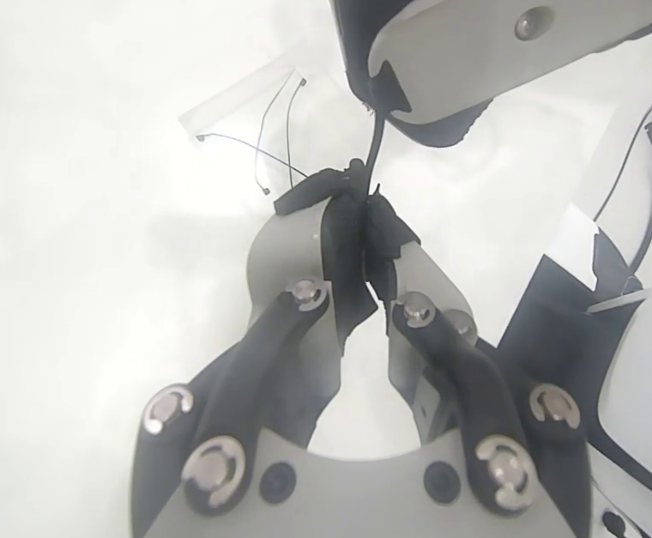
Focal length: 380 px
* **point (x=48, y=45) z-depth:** 23.1 cm
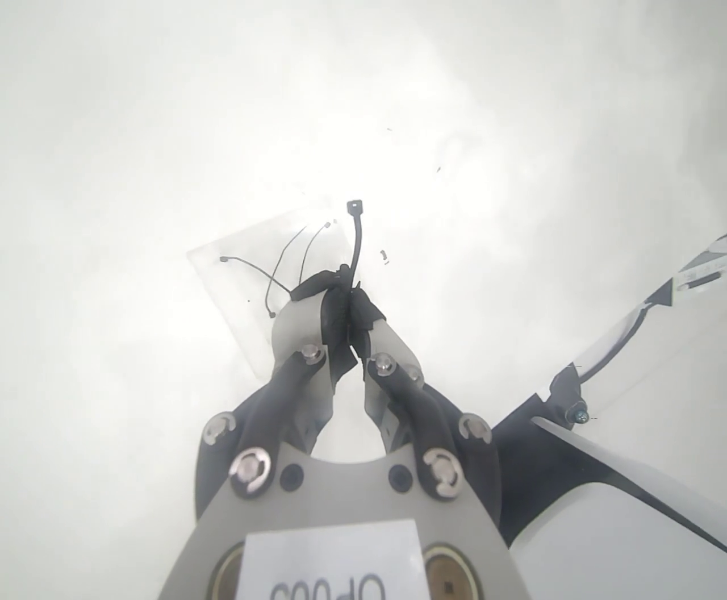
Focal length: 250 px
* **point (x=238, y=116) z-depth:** 17.5 cm
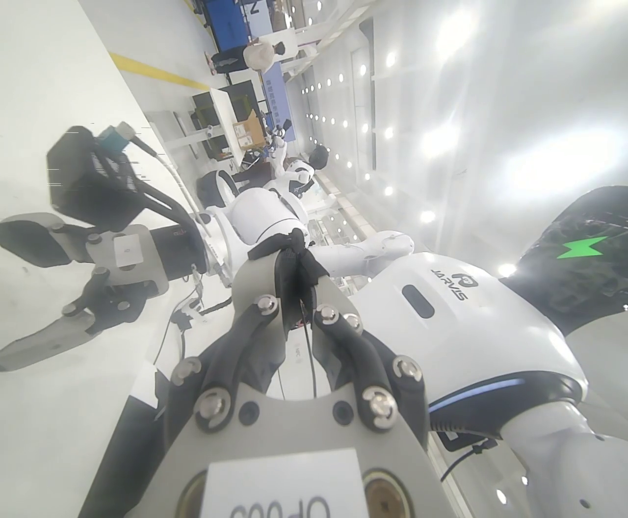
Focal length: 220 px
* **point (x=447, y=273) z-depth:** 36.2 cm
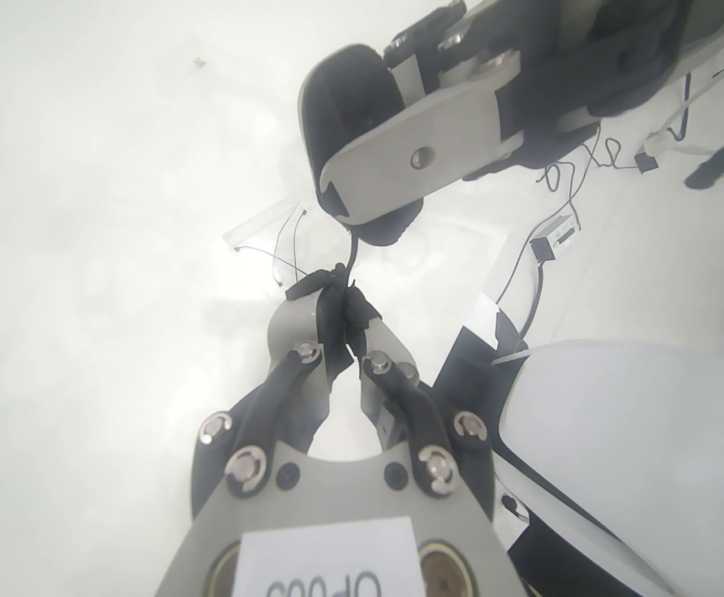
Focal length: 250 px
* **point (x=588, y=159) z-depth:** 148.0 cm
